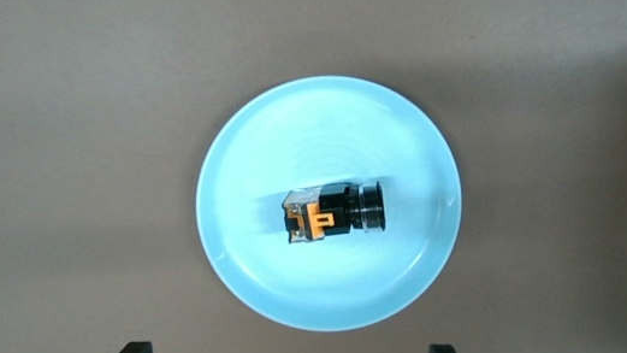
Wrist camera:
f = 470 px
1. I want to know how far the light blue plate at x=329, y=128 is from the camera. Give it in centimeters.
32.8 centimeters.
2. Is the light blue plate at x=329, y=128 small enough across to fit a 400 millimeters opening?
Yes.
